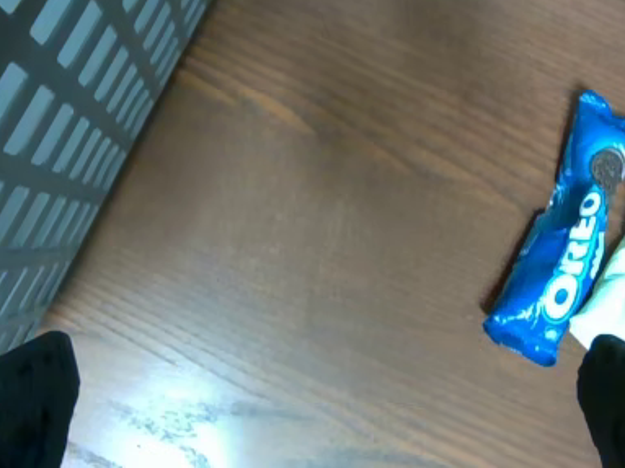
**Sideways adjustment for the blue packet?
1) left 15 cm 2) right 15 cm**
2

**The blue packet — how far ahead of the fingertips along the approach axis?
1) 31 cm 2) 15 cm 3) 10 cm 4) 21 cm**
4

